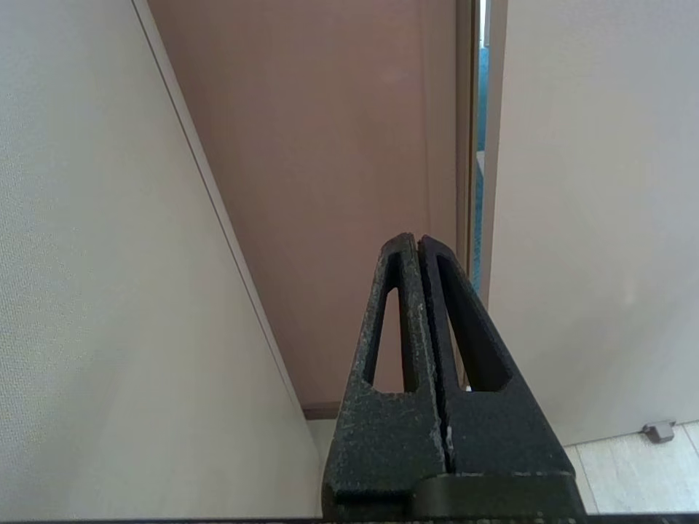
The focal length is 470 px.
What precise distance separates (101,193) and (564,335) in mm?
574

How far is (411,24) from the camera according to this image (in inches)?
20.60

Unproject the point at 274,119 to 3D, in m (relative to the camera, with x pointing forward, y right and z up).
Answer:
(0.598, -0.092, 0.177)

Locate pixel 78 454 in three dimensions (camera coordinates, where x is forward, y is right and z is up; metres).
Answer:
(0.297, -0.166, -0.118)

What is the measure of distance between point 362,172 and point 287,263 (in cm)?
19.3

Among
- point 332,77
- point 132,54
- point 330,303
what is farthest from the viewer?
point 330,303

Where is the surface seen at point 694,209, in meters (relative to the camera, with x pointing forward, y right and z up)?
(0.516, 0.391, 0.059)

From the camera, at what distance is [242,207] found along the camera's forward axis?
67.4cm

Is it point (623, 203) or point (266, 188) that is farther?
point (266, 188)

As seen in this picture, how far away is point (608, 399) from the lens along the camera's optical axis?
0.759 meters

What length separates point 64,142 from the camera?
0.330m

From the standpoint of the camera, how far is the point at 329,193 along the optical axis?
66.8 cm

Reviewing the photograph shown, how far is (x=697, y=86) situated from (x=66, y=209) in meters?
0.536

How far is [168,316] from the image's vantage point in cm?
43.0

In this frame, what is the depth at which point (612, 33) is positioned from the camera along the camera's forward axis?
39.5 cm

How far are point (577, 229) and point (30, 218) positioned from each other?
503 mm

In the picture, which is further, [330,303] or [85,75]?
[330,303]

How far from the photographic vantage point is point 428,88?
56.4 cm

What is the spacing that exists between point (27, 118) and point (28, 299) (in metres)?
0.112

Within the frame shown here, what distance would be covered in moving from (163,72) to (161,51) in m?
0.022

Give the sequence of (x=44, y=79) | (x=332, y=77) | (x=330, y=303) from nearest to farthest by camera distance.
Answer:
(x=44, y=79), (x=332, y=77), (x=330, y=303)

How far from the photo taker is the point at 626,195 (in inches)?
19.54

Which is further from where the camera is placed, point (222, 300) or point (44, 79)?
point (222, 300)
